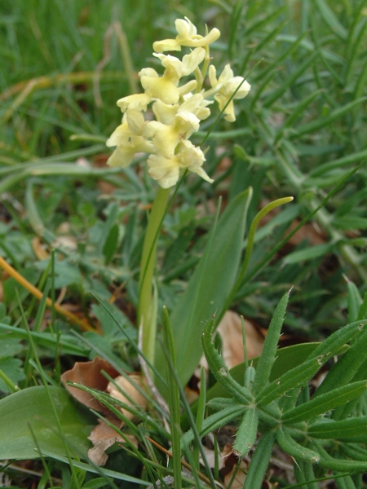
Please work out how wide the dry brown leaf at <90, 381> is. 0.021 meters.
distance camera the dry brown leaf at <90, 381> 0.264 meters.
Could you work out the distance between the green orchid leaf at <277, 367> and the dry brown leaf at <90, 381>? 0.073 meters.
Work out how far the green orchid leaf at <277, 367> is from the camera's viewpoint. 0.241 meters.
